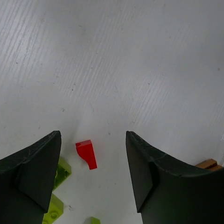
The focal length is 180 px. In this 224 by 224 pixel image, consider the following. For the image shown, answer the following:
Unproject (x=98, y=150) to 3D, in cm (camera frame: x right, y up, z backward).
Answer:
(-1.7, -4.8, -22.7)

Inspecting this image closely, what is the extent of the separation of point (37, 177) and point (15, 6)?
0.181 meters

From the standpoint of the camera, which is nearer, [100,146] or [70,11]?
[70,11]

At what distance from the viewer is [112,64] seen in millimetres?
216

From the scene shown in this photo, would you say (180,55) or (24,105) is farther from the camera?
(180,55)

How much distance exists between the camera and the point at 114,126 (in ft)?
0.746

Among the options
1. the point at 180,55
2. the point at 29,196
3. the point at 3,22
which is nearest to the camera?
the point at 29,196

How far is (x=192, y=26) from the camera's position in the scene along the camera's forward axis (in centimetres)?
23.2

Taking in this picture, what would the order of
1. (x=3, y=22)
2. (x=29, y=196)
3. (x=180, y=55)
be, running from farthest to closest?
(x=180, y=55) > (x=3, y=22) > (x=29, y=196)

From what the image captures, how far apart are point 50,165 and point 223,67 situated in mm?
249

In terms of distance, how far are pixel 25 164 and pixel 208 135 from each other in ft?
0.828

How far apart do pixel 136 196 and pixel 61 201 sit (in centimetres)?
15.2

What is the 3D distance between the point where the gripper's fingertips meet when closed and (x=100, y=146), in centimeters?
8.2

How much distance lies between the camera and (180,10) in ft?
0.739

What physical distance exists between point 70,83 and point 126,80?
66mm

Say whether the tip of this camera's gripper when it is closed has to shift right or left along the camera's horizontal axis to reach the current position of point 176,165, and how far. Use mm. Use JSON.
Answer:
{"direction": "right", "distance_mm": 43}

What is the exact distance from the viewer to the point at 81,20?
201 mm

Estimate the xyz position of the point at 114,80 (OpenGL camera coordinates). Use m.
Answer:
(0.002, 0.037, -0.219)

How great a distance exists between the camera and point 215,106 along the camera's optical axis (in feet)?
0.845

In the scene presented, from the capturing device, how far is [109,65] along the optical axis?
21.5cm

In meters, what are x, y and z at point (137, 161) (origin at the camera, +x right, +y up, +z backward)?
(0.014, -0.028, -0.103)

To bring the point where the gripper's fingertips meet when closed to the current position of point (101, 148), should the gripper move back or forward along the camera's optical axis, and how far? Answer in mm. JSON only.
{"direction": "forward", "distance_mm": 79}

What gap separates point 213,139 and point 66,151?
20.3 centimetres

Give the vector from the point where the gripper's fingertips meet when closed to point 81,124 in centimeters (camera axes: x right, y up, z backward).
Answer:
(-2.1, 0.4, -6.9)

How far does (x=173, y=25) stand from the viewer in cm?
22.6

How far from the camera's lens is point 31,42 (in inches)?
7.53

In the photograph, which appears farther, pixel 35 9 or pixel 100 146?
pixel 100 146
